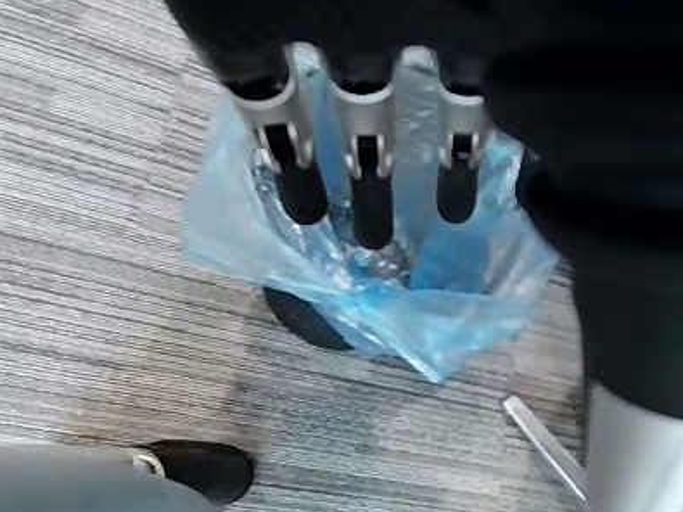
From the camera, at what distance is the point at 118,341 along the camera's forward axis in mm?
552

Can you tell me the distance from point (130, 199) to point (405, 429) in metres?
0.386

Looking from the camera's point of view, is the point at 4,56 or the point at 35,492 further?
the point at 4,56

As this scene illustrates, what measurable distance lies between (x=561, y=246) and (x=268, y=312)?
21.59 inches

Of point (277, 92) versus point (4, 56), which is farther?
point (4, 56)

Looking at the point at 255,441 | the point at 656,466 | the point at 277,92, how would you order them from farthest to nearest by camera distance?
the point at 255,441 > the point at 277,92 > the point at 656,466

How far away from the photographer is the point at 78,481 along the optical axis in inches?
7.02

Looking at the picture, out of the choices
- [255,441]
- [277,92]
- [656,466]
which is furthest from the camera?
[255,441]

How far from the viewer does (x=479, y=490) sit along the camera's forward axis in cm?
57.6

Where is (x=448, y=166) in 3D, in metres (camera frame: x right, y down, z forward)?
(0.033, -0.027, 0.159)

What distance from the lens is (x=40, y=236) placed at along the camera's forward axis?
571 mm

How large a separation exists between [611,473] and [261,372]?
52.9 centimetres

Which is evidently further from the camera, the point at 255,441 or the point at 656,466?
the point at 255,441

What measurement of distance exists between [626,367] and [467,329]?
274mm

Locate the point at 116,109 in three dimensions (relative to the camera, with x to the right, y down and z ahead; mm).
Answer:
(-234, -151, 631)

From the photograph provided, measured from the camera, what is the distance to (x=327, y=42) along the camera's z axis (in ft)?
0.252

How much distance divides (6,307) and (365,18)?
0.575 m

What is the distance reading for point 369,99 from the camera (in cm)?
13.2

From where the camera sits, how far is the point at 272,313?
0.594 m

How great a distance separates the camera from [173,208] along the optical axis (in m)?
0.608

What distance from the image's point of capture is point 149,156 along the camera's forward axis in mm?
622

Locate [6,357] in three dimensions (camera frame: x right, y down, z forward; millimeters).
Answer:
(-306, 97, 530)

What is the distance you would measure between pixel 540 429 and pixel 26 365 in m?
0.541
